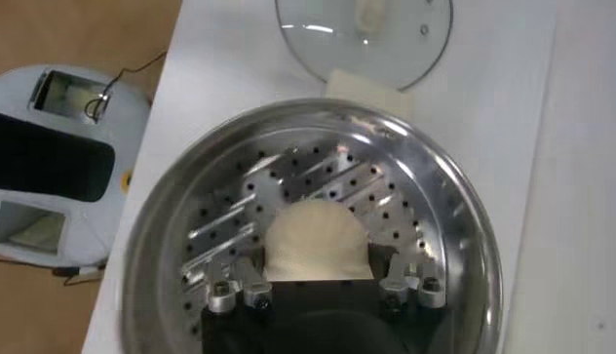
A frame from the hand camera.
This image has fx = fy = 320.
Input: What's the camera's distance to the surface at x=570, y=323? No need to be exact.
Output: ~0.49 m
Input: Tell me the distance between the surface at x=570, y=323 and the surface at x=10, y=248. No need to be exact.
Output: ~1.30 m
Input: please estimate depth for the surface at x=289, y=15
No need to be exact.
Output: ~0.48 m
